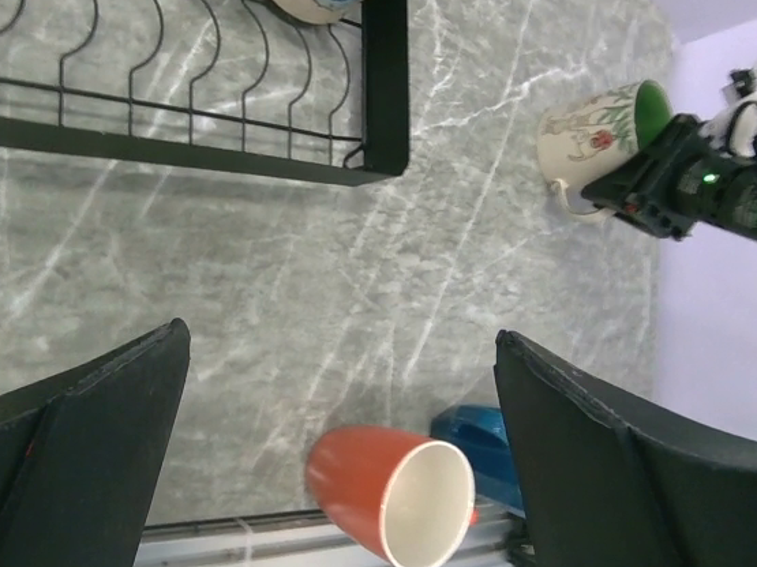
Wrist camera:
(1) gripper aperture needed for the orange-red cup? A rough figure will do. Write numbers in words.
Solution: seventy-eight millimetres
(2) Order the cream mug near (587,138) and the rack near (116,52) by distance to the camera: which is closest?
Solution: the rack
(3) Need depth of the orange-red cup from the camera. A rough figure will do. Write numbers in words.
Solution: three hundred forty-six millimetres
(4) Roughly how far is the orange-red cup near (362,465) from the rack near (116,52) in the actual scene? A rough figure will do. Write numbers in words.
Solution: three hundred millimetres
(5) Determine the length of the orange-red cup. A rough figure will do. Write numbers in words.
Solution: one hundred nineteen millimetres
